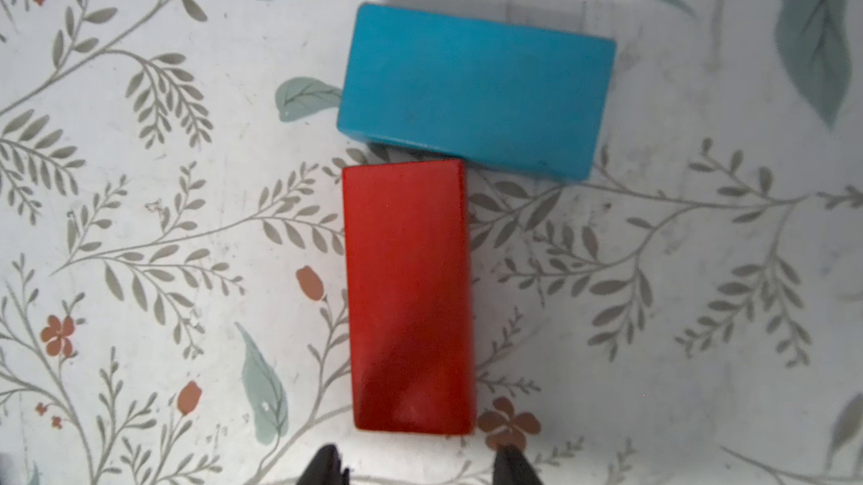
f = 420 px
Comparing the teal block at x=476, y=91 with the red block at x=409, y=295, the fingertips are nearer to the red block.
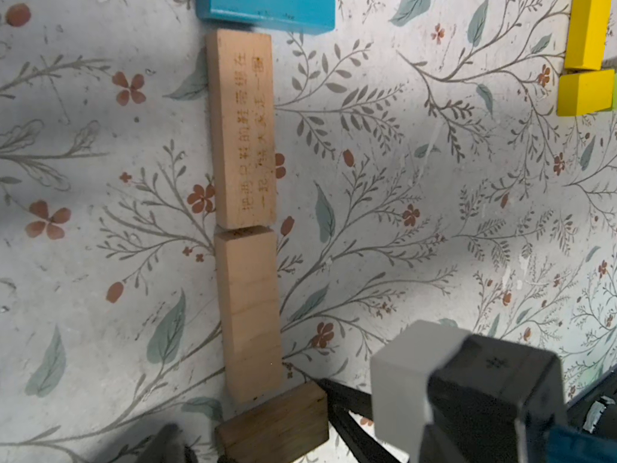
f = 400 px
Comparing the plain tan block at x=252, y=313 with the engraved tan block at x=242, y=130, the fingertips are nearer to the plain tan block.
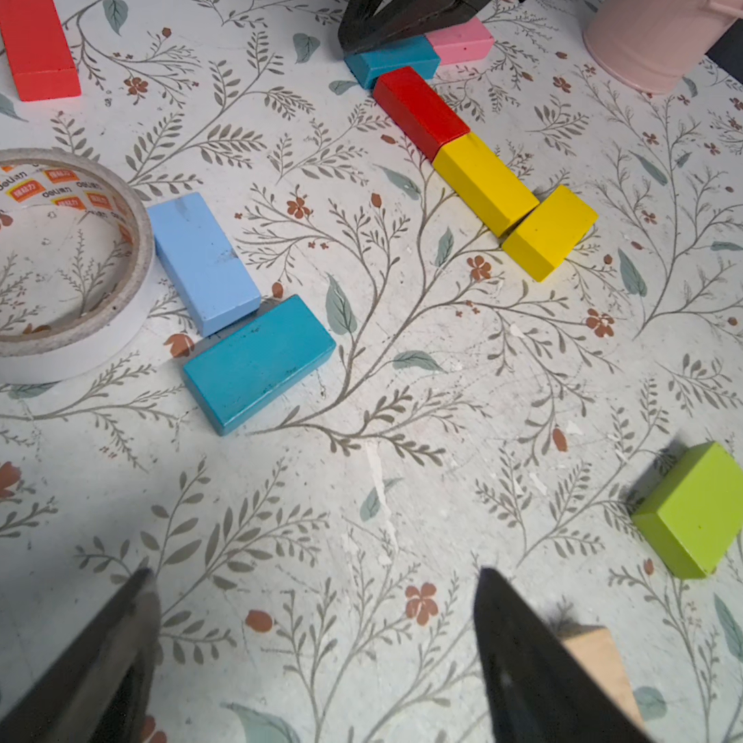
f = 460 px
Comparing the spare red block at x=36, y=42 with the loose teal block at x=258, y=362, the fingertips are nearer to the loose teal block.
